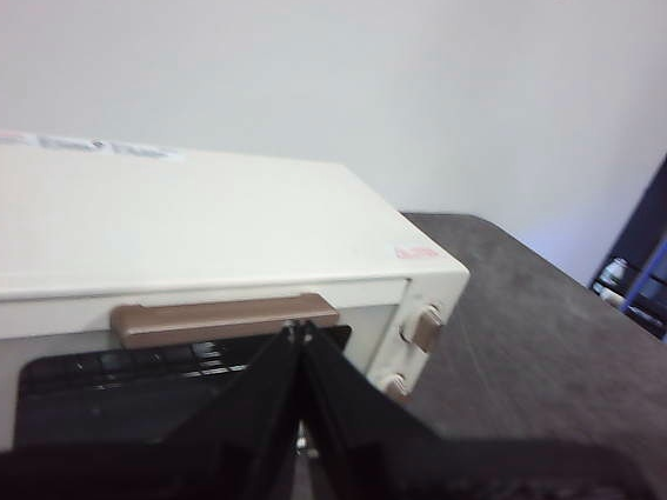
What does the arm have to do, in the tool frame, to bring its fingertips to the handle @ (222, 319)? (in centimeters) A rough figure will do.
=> 4 cm to the left; 8 cm down; 15 cm forward
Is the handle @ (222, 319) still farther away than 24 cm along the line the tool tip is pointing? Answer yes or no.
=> no
